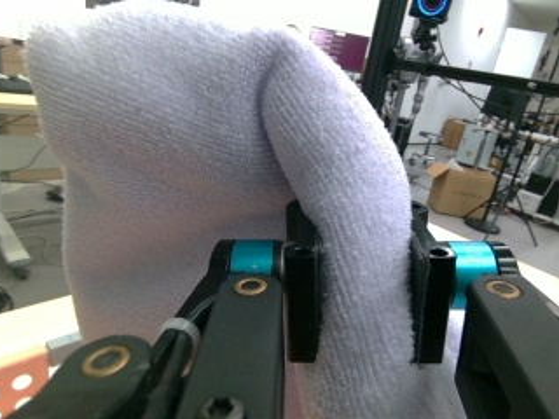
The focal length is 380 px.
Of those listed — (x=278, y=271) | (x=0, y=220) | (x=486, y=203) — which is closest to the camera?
(x=278, y=271)

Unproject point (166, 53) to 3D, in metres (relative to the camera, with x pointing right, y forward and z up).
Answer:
(-0.025, 0.087, 0.035)

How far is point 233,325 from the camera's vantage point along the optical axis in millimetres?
62

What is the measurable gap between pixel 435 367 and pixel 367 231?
0.033m

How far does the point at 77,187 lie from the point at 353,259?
2.80 inches

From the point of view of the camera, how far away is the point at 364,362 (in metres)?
0.077

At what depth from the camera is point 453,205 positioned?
2.894 meters

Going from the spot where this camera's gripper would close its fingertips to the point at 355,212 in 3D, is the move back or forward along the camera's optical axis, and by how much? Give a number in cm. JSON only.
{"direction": "back", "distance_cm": 3.2}

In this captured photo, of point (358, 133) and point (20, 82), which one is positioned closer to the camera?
point (358, 133)

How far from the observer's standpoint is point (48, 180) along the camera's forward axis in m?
2.286

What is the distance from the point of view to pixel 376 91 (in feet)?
4.806

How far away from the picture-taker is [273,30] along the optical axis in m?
0.084

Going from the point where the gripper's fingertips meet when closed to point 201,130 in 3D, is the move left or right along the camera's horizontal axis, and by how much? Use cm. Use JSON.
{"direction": "left", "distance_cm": 3.8}

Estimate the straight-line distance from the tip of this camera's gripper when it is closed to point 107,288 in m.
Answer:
0.071

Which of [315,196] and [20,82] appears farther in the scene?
[20,82]

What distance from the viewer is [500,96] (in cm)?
321.5

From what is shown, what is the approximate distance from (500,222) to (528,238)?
278mm

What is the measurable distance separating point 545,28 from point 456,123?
1287 mm

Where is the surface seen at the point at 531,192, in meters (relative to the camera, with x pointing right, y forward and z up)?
(2.181, 3.065, 0.144)

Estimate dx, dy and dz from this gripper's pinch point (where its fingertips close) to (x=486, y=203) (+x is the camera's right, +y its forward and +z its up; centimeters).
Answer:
(158.8, 268.5, 5.5)

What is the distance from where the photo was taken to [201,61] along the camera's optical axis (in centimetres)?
8.6

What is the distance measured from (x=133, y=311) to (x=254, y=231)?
0.149 ft

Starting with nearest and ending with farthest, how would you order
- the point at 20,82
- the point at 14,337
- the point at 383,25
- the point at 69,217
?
the point at 69,217
the point at 14,337
the point at 383,25
the point at 20,82

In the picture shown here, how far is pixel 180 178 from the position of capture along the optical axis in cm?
9.4

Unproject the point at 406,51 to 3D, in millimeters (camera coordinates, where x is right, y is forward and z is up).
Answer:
(470, 1360, 586)

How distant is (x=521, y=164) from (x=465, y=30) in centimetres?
160.8

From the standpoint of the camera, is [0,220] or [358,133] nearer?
[358,133]
